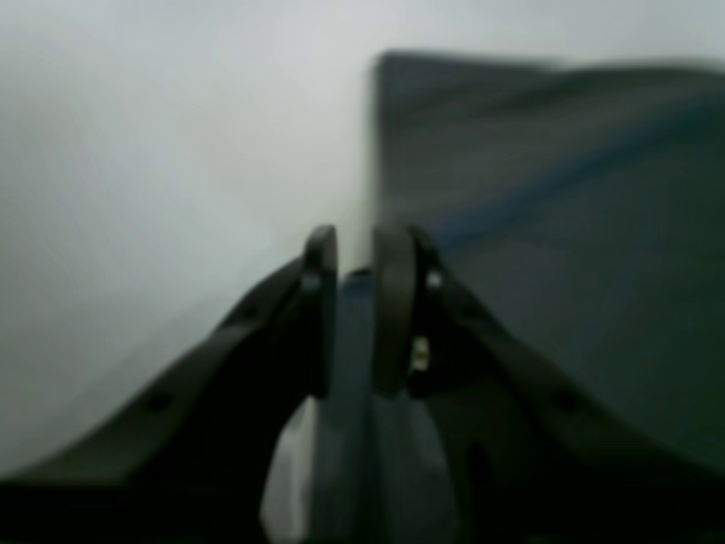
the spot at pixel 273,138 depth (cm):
16.2
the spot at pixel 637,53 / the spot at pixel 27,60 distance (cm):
24.8
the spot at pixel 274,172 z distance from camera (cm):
16.2
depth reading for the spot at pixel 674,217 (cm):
17.2
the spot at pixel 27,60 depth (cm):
14.7
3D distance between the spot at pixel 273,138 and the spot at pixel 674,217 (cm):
17.1
